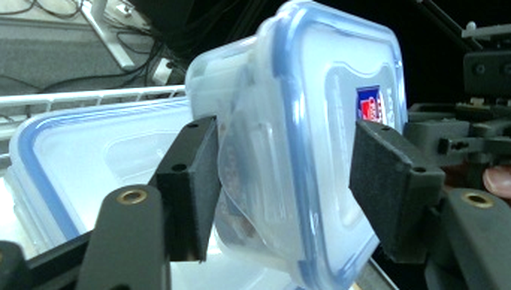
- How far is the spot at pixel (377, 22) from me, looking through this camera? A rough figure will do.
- 47 inches
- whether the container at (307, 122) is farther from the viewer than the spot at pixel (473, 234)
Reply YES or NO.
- YES
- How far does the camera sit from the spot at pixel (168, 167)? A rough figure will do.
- 3 inches
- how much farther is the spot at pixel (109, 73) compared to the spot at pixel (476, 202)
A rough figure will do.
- 58 inches
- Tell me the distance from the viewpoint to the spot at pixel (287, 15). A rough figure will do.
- 4 inches
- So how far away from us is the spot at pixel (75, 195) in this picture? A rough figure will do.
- 5 inches
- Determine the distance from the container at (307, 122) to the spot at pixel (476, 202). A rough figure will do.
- 2 inches
